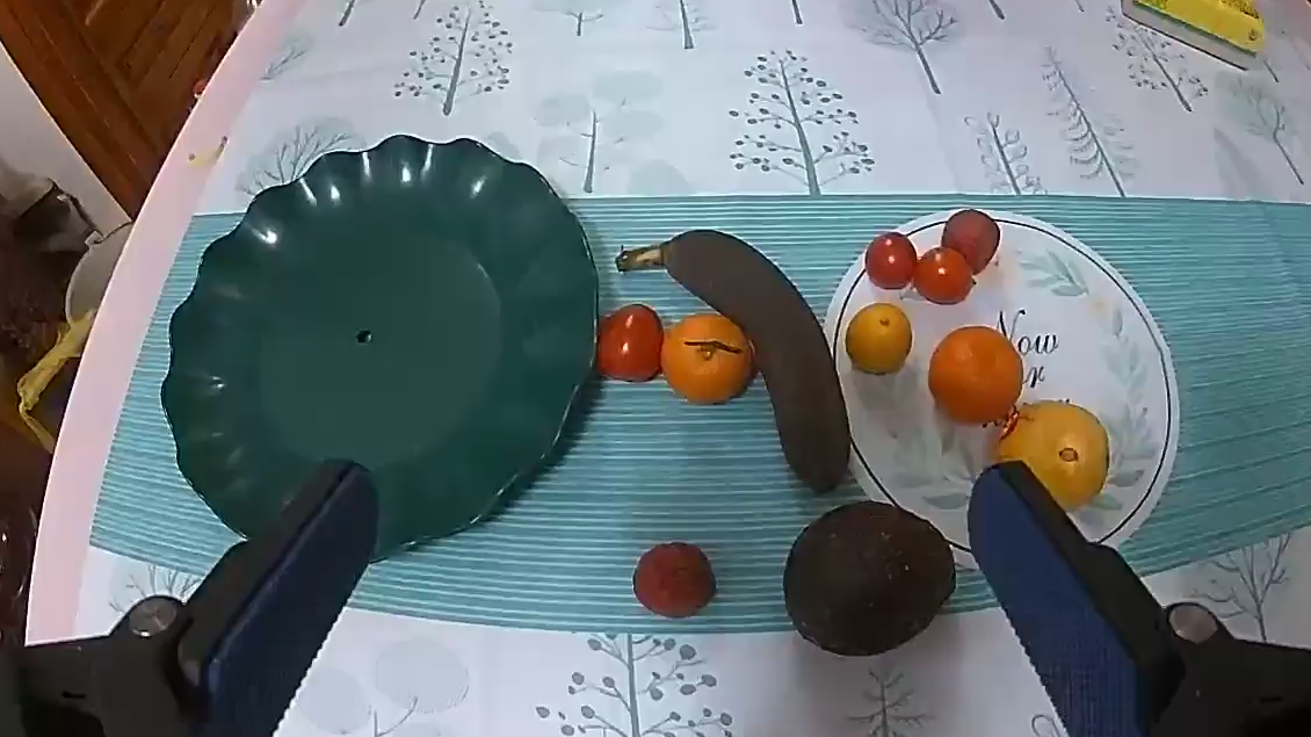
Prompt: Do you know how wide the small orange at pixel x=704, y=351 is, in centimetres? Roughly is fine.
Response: roughly 4 centimetres

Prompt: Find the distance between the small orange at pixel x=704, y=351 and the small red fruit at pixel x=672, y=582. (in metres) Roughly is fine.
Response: Roughly 0.10 metres in a straight line.

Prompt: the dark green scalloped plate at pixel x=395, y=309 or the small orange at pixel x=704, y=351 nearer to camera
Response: Should be the small orange.

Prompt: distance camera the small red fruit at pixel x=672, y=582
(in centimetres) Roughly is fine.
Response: Estimated at 25 centimetres.

